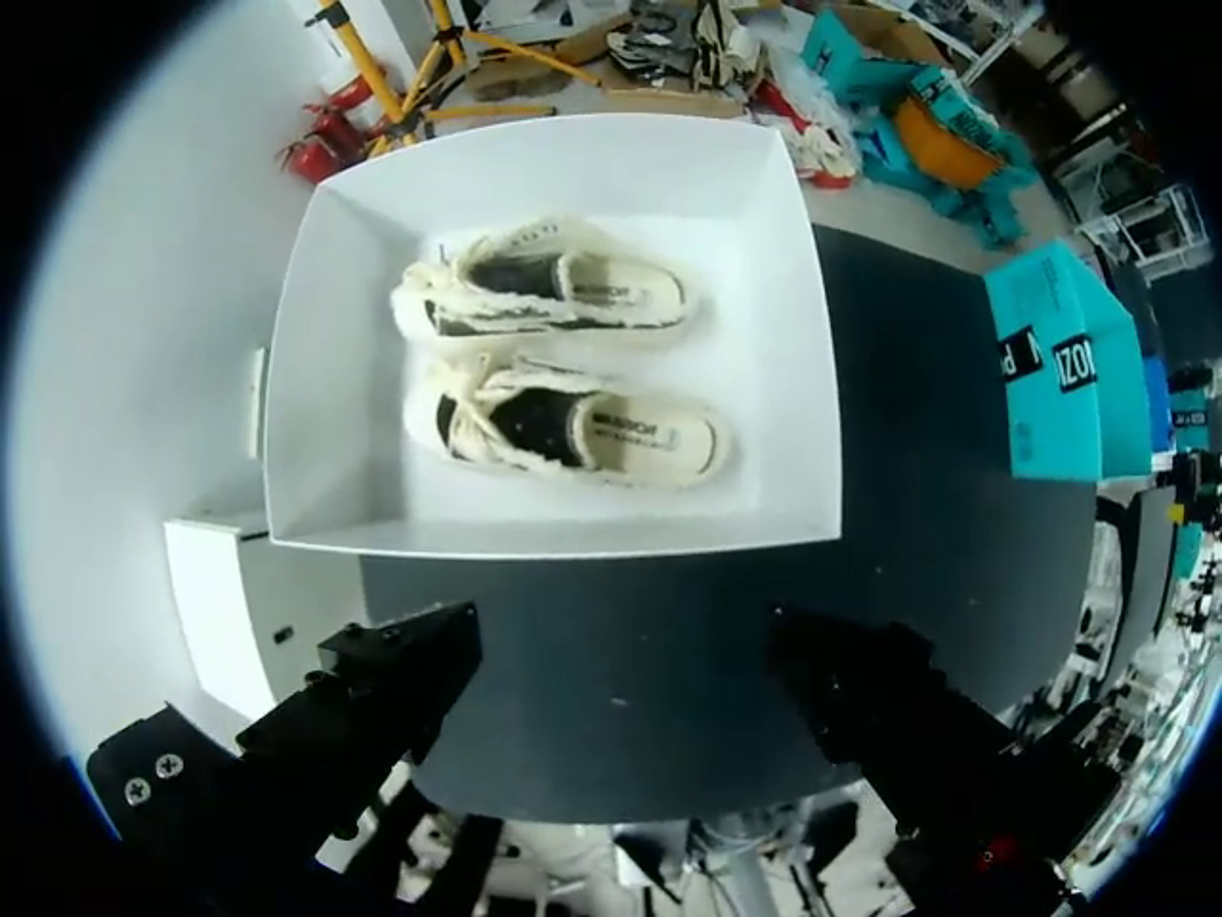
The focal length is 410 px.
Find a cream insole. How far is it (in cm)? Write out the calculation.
Location: (655, 440)
Edge pixels: (638, 478), (666, 399)
Size in pixels = sqrt((666 - 638)**2 + (478 - 399)**2) = 84 px
Real size ~ 6.6 cm
Distance from the camera = focal length * real size / size in pixels = 410 * 6.6 / 84 = 32.2 cm
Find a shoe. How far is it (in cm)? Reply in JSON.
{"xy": [499, 411], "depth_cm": 27.6}
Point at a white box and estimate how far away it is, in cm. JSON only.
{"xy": [701, 191], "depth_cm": 29.1}
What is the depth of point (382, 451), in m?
0.339
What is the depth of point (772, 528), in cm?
24.1
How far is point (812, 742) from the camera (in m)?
0.348
